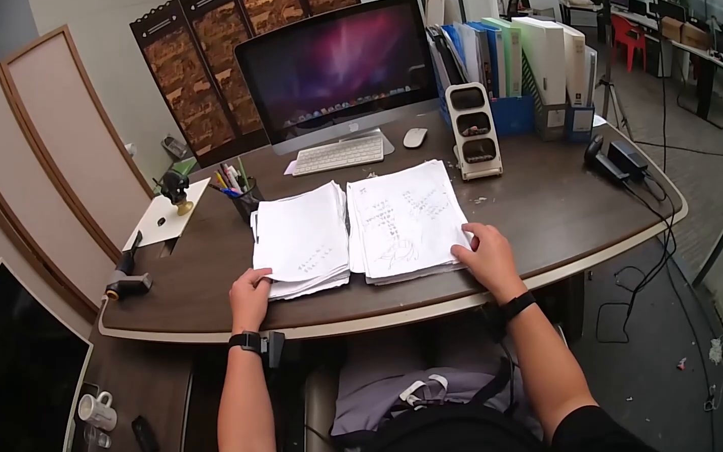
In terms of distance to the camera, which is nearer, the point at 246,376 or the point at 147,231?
the point at 246,376

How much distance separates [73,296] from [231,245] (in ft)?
2.777

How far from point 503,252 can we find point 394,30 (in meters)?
0.665

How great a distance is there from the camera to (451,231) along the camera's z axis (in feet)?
1.978

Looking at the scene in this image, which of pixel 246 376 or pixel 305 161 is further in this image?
pixel 305 161

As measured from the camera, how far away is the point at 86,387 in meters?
0.562

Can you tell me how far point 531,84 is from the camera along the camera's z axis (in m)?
0.744

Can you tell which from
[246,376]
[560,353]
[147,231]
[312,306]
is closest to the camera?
[560,353]

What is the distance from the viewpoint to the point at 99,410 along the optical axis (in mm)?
474

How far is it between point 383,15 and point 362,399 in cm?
94.9

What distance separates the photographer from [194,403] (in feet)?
1.901

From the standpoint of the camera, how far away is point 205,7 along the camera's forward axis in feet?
6.076

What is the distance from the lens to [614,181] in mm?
589

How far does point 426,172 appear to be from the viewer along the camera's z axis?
75.5 centimetres

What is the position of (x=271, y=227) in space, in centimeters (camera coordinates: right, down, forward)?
(-21.5, 0.4, 73.0)

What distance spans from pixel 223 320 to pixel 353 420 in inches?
13.34

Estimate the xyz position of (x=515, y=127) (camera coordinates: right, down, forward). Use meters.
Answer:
(0.460, -0.286, 0.813)

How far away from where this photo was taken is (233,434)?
1.135 feet

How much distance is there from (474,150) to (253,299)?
643 mm

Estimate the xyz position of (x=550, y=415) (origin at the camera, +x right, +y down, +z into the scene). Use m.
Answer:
(0.271, 0.271, 0.322)

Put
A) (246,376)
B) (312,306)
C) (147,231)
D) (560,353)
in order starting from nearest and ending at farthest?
(560,353)
(246,376)
(312,306)
(147,231)

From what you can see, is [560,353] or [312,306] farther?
[312,306]

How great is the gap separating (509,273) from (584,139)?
586 mm
